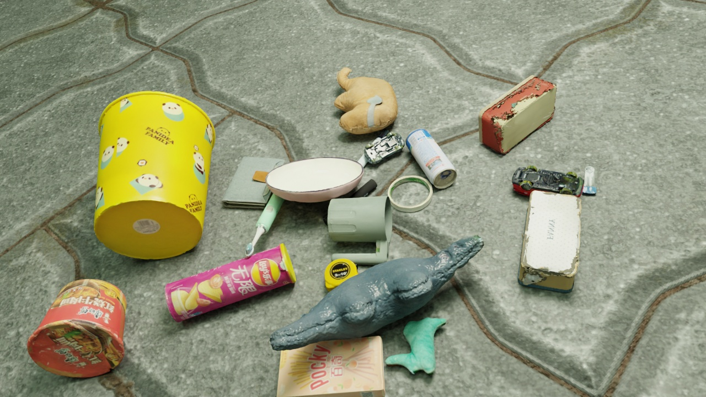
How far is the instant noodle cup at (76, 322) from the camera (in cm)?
82.8
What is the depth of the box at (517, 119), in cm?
101.4
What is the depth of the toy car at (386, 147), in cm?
105.3
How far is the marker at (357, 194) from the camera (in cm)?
98.2
